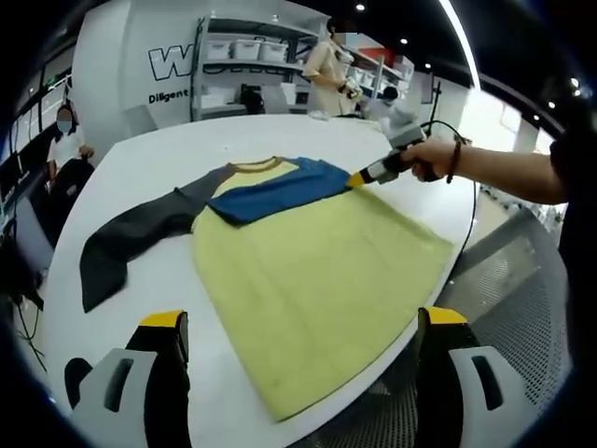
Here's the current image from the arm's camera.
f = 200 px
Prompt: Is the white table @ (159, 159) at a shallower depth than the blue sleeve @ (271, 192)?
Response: No.

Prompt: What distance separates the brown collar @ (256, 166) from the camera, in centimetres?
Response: I'd estimate 42.5 centimetres.

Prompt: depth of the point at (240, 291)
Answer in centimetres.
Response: 19.1 centimetres from the camera.

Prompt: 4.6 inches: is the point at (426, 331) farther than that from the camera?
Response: No.

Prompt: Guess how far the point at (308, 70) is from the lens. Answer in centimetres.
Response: That's 115.2 centimetres.

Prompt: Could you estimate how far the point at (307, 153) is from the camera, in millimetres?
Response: Maybe 545 millimetres.

